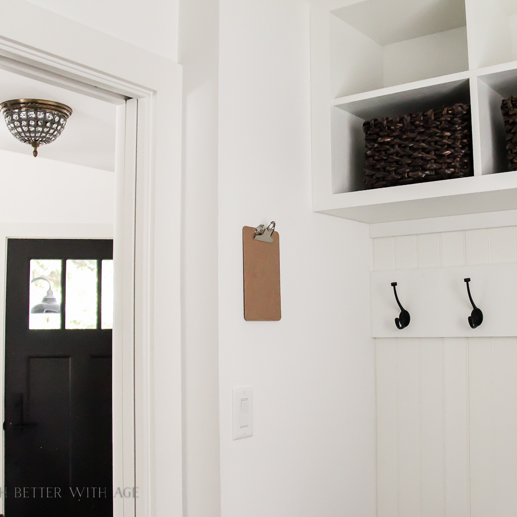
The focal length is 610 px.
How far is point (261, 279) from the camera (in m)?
1.288
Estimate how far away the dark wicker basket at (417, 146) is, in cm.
138.0
